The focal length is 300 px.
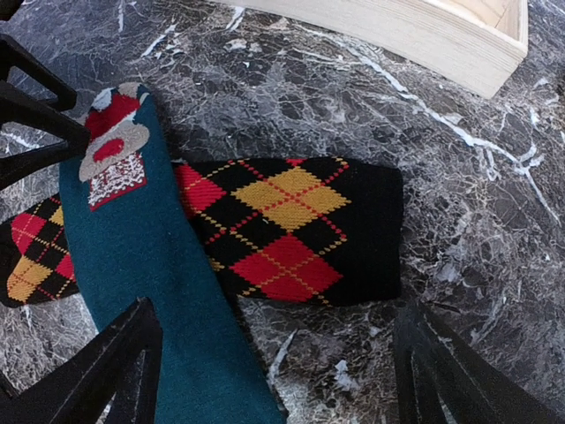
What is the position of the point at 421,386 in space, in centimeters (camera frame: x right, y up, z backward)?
(3.9, -4.6, -6.5)

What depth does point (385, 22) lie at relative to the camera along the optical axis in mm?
155

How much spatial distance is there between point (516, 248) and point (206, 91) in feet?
0.726

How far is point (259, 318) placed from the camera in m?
0.153

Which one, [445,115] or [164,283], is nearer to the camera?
[164,283]

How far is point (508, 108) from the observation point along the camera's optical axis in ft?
0.521

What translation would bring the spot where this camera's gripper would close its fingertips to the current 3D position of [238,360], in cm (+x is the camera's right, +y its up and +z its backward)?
(-1.9, -4.5, -5.9)

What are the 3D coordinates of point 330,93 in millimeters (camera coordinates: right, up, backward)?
(35, 74, -176)

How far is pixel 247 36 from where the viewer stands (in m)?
0.194

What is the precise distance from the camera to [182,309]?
14.0 cm

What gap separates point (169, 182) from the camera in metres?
0.159

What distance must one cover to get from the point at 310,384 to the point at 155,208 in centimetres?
12.4

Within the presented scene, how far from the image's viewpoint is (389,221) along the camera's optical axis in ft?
0.490

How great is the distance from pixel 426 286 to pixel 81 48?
1.126ft

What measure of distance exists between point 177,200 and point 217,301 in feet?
0.188

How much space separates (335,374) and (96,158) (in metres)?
0.186

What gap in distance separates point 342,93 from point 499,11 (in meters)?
0.153

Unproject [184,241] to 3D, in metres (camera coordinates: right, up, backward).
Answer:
(-0.045, -0.015, -0.150)

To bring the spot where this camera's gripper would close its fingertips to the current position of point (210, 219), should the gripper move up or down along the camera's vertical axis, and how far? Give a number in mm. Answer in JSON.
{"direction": "up", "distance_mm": 26}

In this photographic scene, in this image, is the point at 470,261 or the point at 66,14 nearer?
the point at 470,261

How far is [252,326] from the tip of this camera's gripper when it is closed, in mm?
79

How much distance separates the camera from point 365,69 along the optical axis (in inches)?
6.95

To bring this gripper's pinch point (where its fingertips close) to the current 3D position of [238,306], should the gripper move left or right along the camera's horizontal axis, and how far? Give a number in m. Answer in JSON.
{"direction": "left", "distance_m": 0.020}

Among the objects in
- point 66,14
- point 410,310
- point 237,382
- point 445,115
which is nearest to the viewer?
point 410,310

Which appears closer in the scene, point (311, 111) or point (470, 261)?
point (470, 261)

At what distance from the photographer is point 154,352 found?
77 millimetres

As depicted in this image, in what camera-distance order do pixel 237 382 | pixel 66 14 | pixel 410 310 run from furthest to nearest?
pixel 66 14
pixel 237 382
pixel 410 310
